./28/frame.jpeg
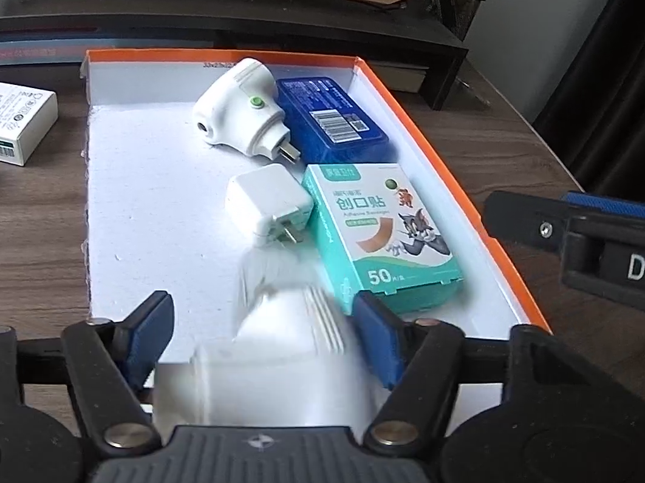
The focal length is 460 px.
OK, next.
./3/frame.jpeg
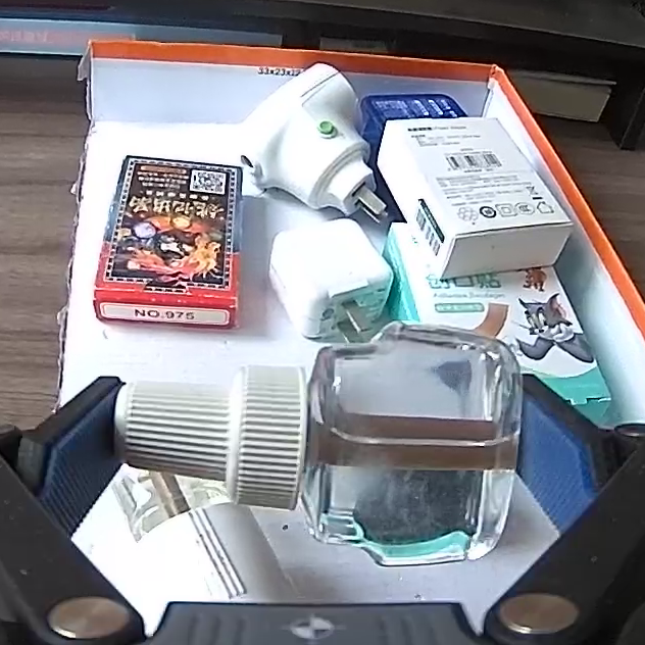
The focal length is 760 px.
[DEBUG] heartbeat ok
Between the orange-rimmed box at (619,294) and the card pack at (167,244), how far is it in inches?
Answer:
about 7.5 inches
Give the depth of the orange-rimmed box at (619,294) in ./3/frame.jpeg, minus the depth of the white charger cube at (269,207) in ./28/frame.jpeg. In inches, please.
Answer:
1.7 inches
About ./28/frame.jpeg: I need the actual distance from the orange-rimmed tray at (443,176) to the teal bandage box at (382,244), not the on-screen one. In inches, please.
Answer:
about 3.0 inches
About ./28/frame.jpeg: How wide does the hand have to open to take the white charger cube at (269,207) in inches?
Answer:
about 1.9 inches
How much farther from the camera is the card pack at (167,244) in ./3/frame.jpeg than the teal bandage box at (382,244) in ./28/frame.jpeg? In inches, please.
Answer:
2.5 inches
